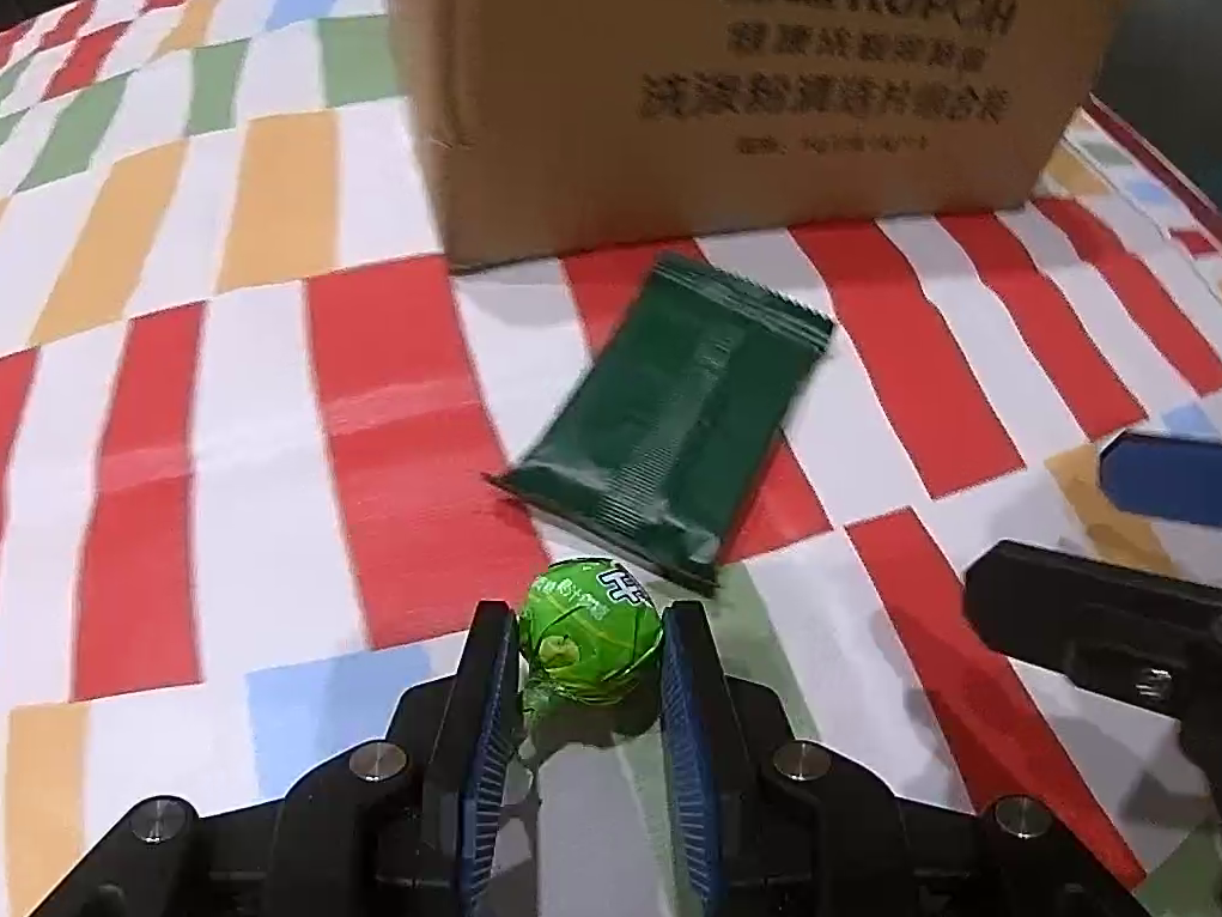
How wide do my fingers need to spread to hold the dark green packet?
4.5cm
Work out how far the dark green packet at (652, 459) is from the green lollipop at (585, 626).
5.4cm
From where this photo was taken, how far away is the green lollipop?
11.2cm
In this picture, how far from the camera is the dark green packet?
15.8cm
